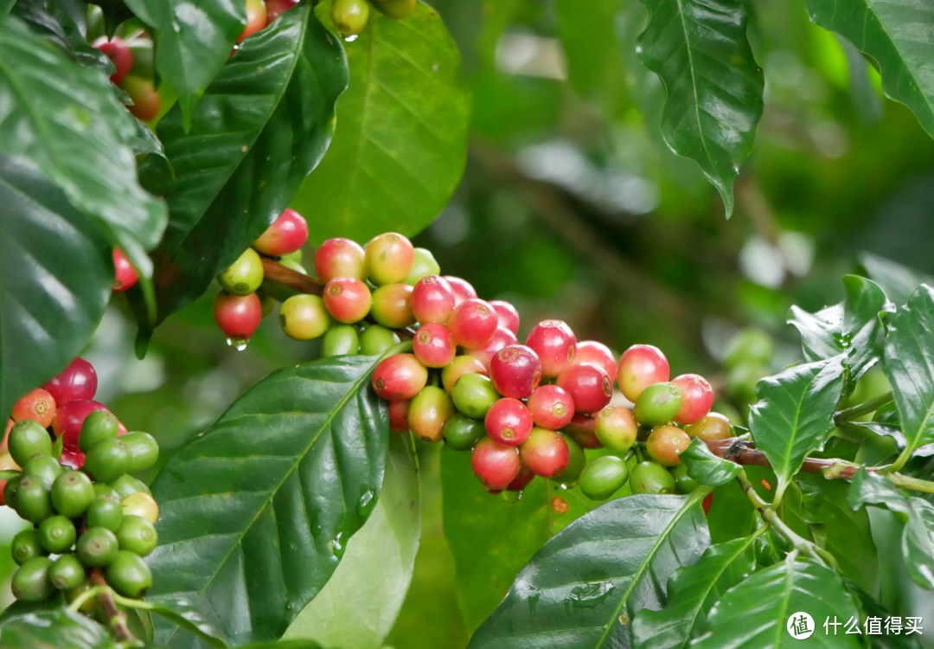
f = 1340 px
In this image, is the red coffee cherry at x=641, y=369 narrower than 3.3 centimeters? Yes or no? Yes
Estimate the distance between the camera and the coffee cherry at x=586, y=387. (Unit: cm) 34 centimeters
